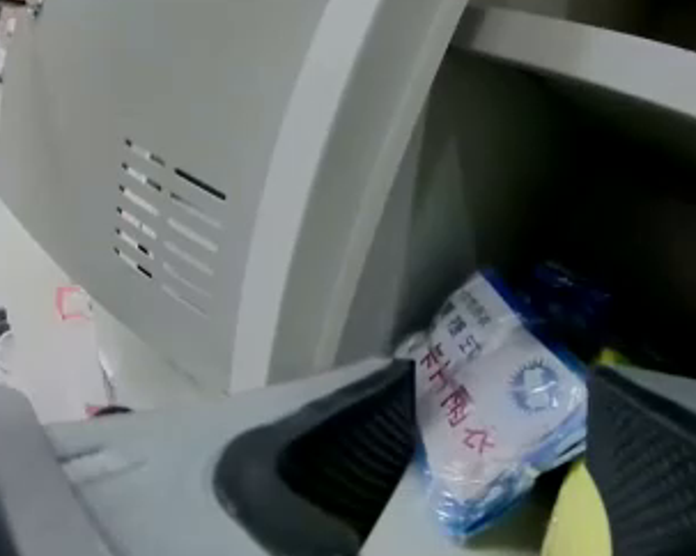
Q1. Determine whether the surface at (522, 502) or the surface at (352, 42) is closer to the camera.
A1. the surface at (352, 42)

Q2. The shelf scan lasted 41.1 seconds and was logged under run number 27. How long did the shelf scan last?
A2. 41.1 seconds

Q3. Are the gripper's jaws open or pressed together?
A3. The jaws are open, with a gap between them.

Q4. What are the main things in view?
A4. Grey shelf unit, plastic-wrapped packets, black gripper jaws, a yellow object

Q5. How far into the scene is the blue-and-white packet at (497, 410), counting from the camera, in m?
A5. approx. 0.150 m

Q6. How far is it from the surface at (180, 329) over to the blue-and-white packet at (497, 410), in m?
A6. approx. 0.158 m

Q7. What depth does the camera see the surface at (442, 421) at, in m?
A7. approx. 0.166 m

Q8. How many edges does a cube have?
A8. 12 edges

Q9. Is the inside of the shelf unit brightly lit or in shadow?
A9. The back of the shelf unit is in deep shadow.

